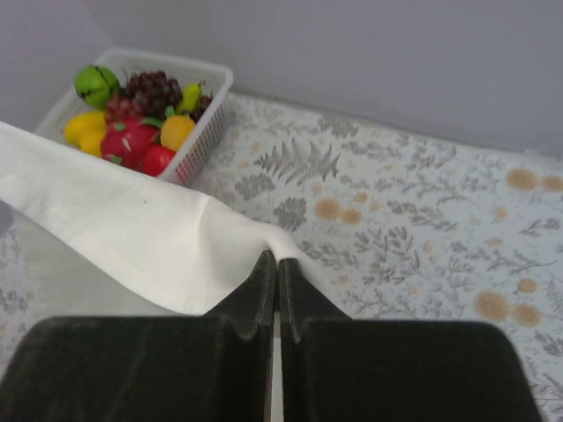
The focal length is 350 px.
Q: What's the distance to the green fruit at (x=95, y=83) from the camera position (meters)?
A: About 0.657m from the camera.
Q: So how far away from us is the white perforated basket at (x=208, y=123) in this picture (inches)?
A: It's roughly 23.5in from the lens.
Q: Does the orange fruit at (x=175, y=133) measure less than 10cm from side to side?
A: yes
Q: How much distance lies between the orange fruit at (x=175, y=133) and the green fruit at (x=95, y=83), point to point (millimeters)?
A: About 235mm.
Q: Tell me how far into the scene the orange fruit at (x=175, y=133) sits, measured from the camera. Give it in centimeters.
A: 56.9cm from the camera.
